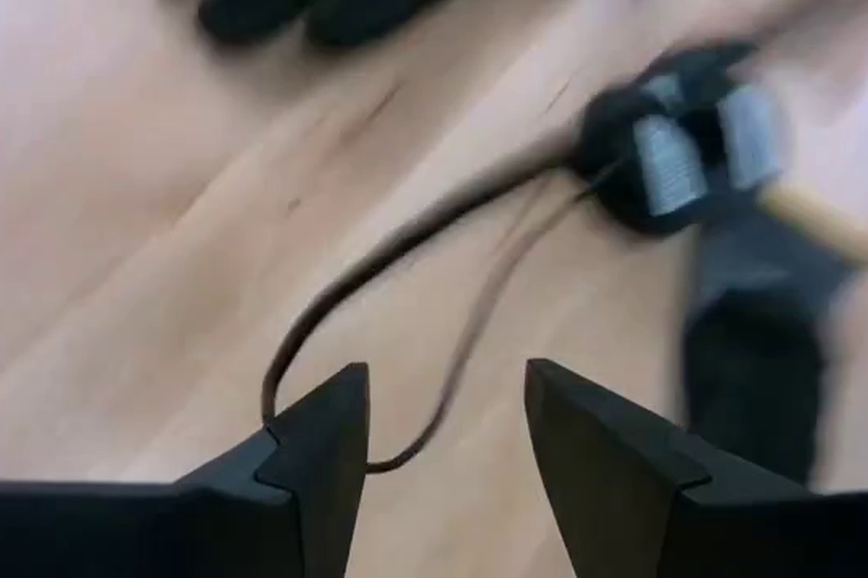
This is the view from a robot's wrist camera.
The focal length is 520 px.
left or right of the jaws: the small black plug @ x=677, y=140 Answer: Right.
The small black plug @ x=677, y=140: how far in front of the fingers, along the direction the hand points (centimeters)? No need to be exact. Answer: 11 cm.
